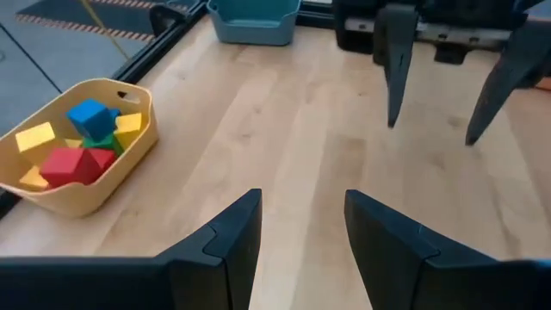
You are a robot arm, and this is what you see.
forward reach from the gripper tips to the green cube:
0.191 metres
